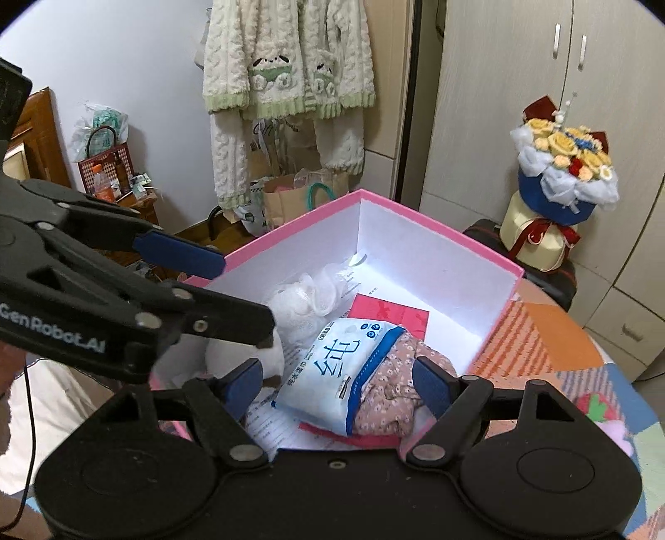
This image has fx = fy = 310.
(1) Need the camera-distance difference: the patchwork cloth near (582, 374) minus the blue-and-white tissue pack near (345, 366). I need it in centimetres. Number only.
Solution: 4.3
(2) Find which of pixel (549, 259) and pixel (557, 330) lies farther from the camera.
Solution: pixel (549, 259)
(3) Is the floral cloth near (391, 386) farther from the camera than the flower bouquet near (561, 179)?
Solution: No
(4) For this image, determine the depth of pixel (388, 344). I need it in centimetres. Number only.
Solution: 28.5
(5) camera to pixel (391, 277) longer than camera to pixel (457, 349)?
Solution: Yes
